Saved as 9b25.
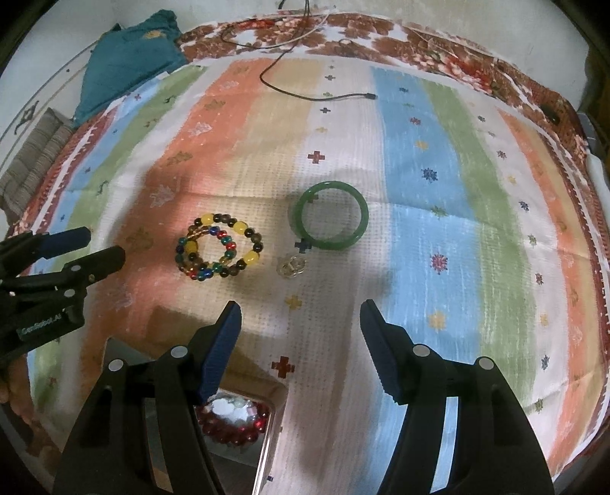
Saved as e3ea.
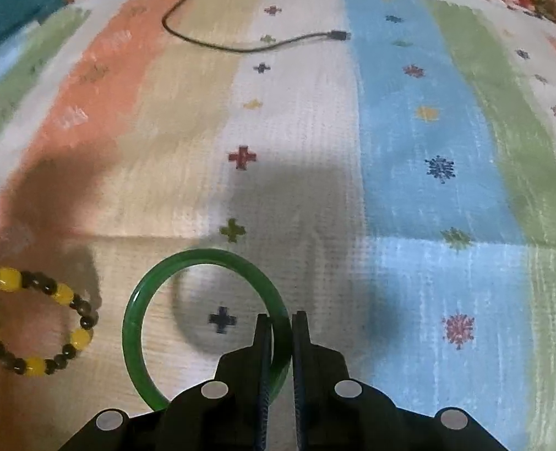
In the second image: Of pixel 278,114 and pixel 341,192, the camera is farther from pixel 278,114.
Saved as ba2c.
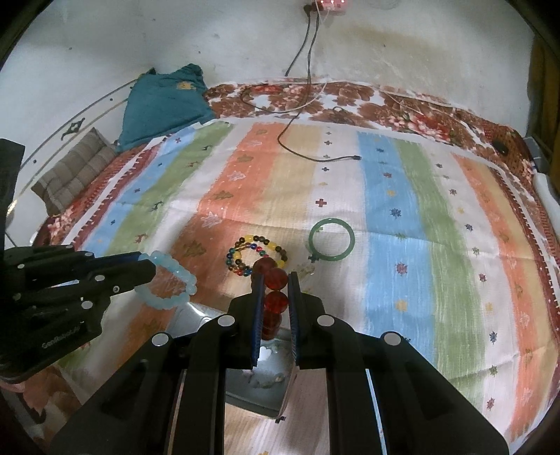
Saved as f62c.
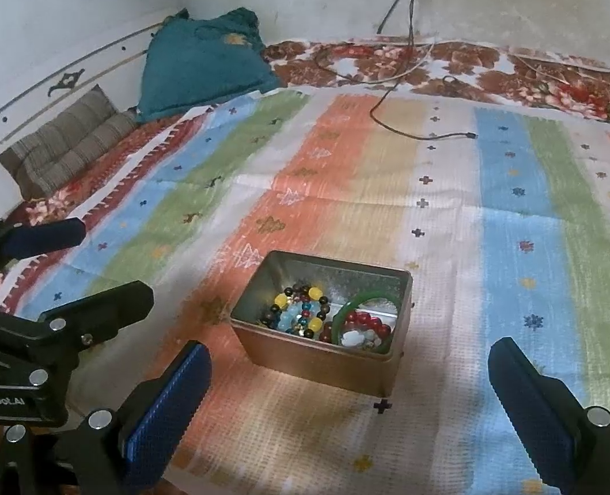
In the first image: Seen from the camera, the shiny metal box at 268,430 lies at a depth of 14.6 centimetres.
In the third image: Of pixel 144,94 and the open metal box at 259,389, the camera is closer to the open metal box at 259,389.
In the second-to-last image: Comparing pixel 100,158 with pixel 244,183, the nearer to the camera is pixel 244,183.
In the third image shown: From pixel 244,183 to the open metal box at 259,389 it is 37.6 centimetres.
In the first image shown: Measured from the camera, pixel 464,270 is 20.6 centimetres away.
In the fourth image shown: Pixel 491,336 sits 30.1 centimetres from the camera.
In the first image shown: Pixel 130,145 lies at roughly 30.6 centimetres from the camera.
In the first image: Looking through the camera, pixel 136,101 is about 37.5 centimetres away.
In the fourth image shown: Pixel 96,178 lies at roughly 69.0 centimetres from the camera.
